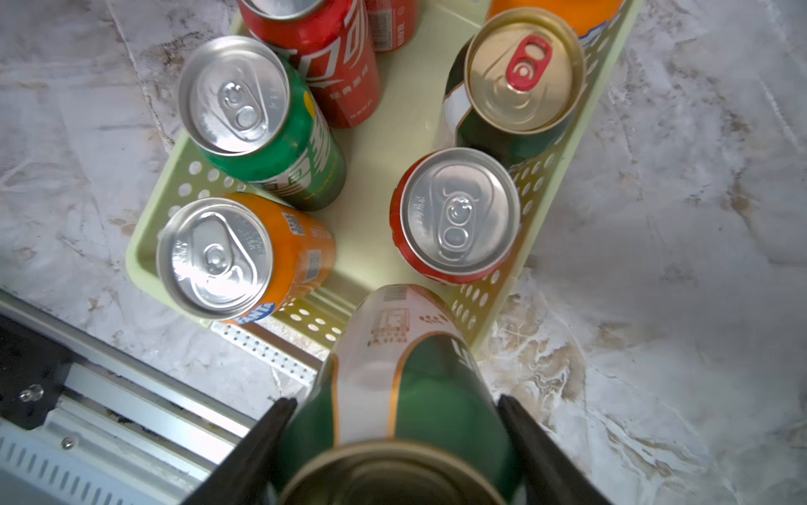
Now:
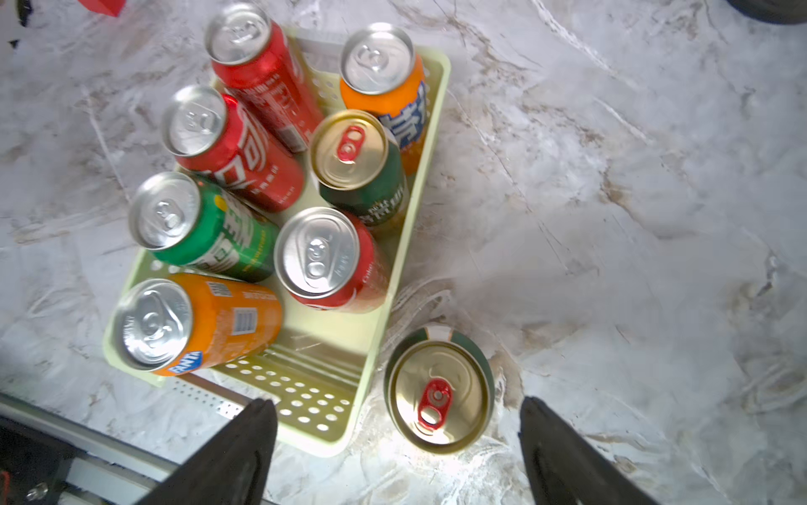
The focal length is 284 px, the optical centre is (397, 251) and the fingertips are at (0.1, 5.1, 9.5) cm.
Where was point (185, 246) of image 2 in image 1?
[261, 158]
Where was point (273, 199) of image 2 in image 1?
[344, 110]
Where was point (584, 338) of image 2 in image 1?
[660, 349]
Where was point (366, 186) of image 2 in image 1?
[536, 134]
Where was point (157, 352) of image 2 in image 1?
[220, 295]
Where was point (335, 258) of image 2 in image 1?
[482, 228]
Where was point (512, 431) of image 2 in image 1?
[563, 422]
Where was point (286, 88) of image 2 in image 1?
out of view
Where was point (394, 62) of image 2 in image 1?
out of view
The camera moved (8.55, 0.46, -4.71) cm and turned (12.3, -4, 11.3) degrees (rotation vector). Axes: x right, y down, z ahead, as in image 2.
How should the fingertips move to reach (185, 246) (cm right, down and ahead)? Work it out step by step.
In image 1: (261, 158)
Lens distortion: small
Corrected for the turn = (261, 158) rotated by (-12.3, 4, -11.3) degrees = (280, 248)
Shift in x = 280 - 185 = 95 px
Pixels from centre = 280 - 397 = -117 px
Depth = (focal length · move right - pixels from centre · move ahead) / shift = (284 · 8.55 - (-117) · (-4.71)) / 95 = (2428.2 - 551.07) / 95 = 1877.13 / 95 = 19.8 cm
Right of the camera = (x - centre x) · depth / focal length = (185 - 397) · 19.8 / 284 = -14.8 cm
Down from the camera = (y - centre y) · depth / focal length = (246 - 251) · 19.8 / 284 = -0.3 cm
From the fingertips = (right, down, depth) - fingertips = (-14.8, -0.3, 19.8) - (0.1, 5.1, 9.5) = (-14.9, -5.4, 10.3) cm
Would closing now pinch that exact spot? no
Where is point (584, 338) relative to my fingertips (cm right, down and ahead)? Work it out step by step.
In image 1: (660, 349)
Lens distortion: small
Corrected for the turn = (660, 349) rotated by (-12.3, 4, -11.3) degrees = (749, 367)
Shift in x = 749 - 584 = 165 px
Pixels from centre = 749 - 397 = 352 px
Depth = (focal length · move right - pixels from centre · move ahead) / shift = (284 · 8.55 - 352 · (-4.71)) / 165 = (2428.2 - (-1657.92)) / 165 = 4086.12 / 165 = 24.8 cm
Right of the camera ≈ 16.4 cm
Down from the camera ≈ 7.2 cm
From the fingertips = (right, down, depth) - fingertips = (16.4, 7.2, 24.8) - (0.1, 5.1, 9.5) = (16.3, 2.1, 15.3) cm
Would closing now pinch that exact spot? no
